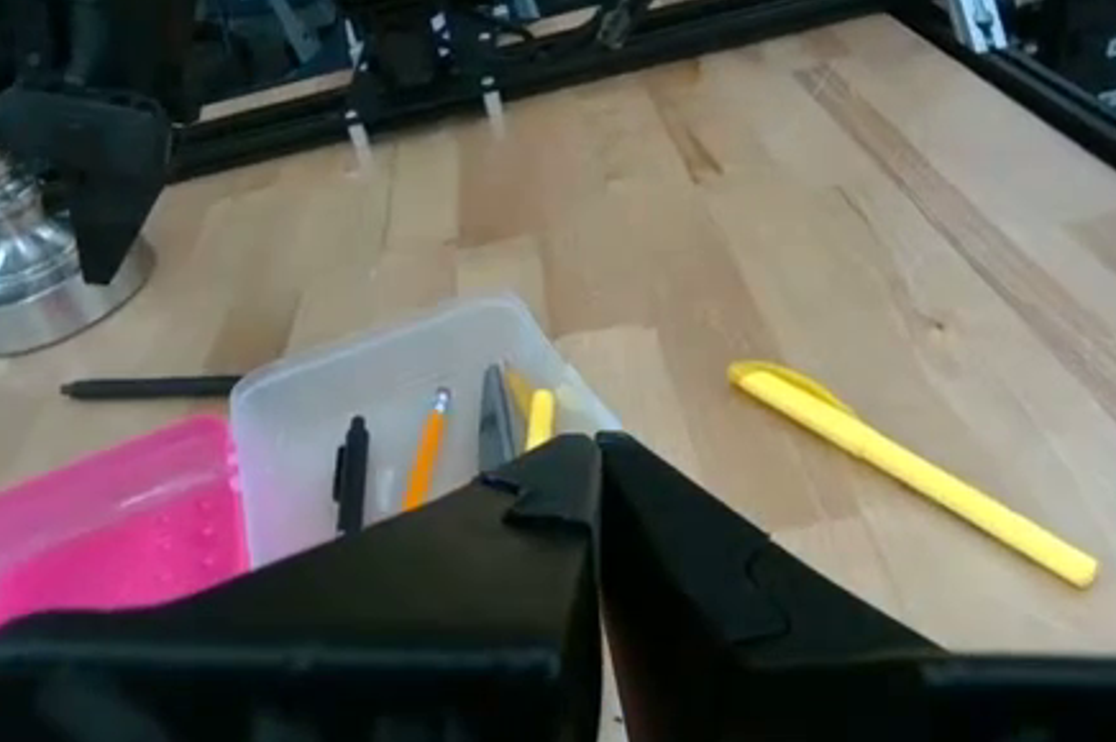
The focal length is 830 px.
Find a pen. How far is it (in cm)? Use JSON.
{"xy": [799, 397], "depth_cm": 31.2}
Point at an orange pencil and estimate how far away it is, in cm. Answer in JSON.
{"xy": [418, 472], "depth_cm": 33.5}
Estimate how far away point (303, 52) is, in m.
2.30
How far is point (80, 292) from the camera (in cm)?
51.3
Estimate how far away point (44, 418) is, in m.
0.44
